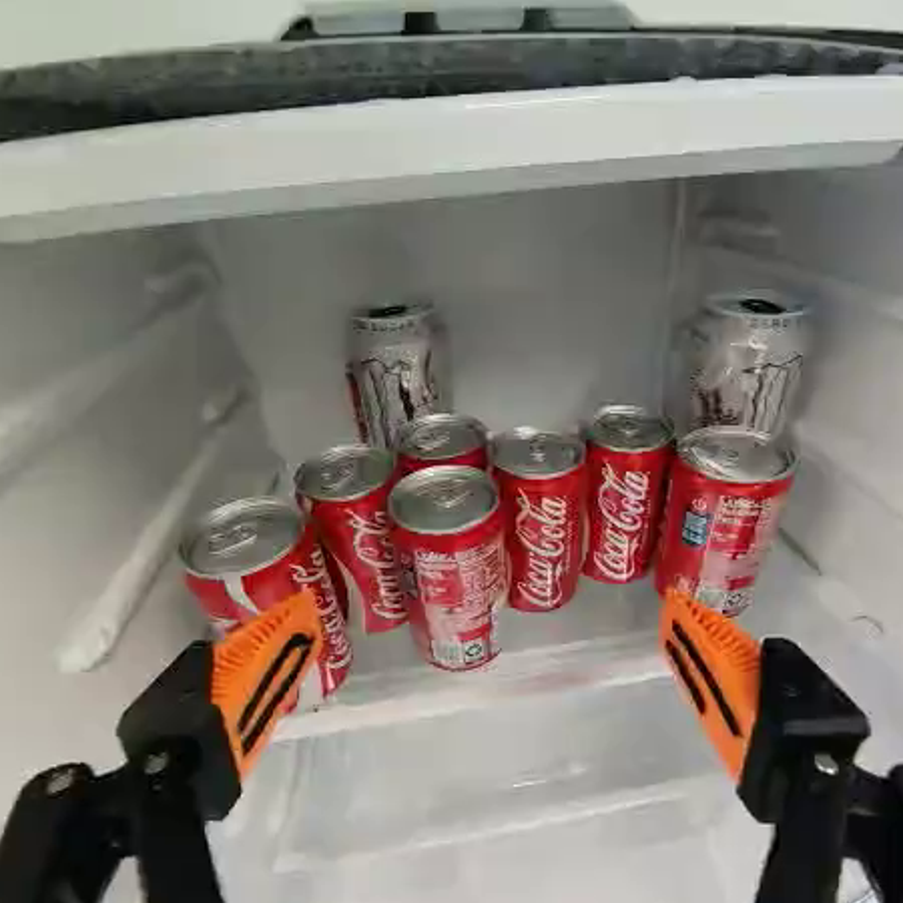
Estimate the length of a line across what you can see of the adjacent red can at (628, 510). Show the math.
Physical span: about 11.1 cm
Edge pixels: (628, 406), (628, 582)
Span in the image = 582 - 406 = 176 px
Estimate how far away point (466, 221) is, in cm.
37.5
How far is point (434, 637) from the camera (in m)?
0.252
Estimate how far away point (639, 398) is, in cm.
47.5
